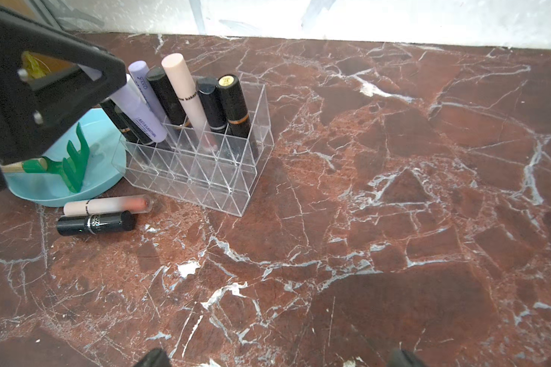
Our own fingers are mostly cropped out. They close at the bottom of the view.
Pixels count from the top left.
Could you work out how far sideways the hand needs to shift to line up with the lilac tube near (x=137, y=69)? Roughly 0.128 m to the left for the lilac tube near (x=137, y=69).
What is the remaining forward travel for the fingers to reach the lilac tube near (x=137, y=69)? Approximately 0.194 m.
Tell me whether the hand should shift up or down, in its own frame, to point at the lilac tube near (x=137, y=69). In the tool frame, the vertical direction toward the lilac tube near (x=137, y=69) is up.
